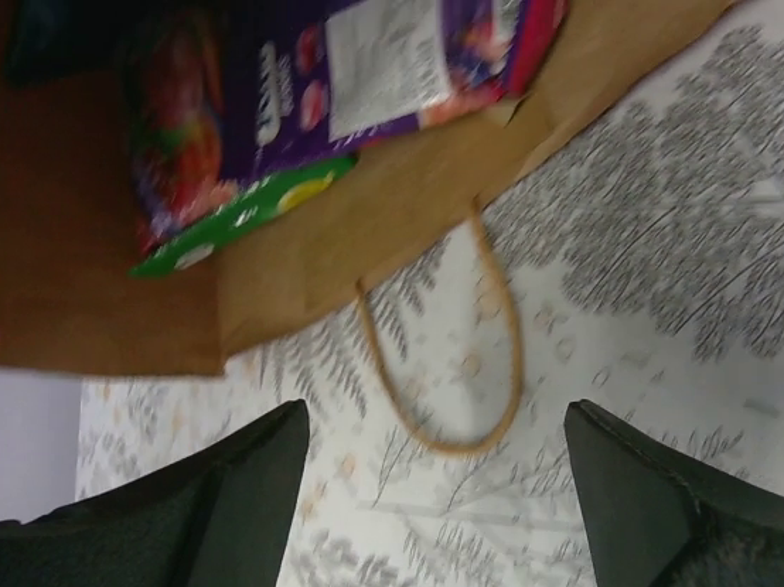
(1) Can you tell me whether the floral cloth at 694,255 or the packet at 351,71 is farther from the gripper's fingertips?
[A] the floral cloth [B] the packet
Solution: B
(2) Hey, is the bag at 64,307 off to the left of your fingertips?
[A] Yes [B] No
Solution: A
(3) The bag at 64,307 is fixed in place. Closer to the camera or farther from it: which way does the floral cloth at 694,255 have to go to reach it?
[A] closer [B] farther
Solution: B
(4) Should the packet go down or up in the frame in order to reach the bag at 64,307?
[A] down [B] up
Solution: A
